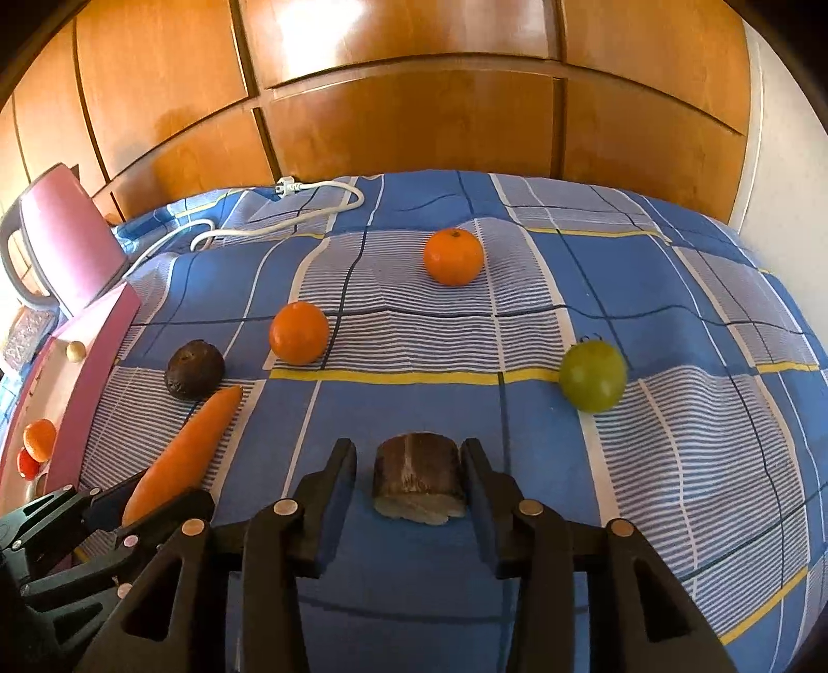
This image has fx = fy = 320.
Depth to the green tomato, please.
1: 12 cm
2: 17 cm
1
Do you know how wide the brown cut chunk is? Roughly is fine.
3 cm.
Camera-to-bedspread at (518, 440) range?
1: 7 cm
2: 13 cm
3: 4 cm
2
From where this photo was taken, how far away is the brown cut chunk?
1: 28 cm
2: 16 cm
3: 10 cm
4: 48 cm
3
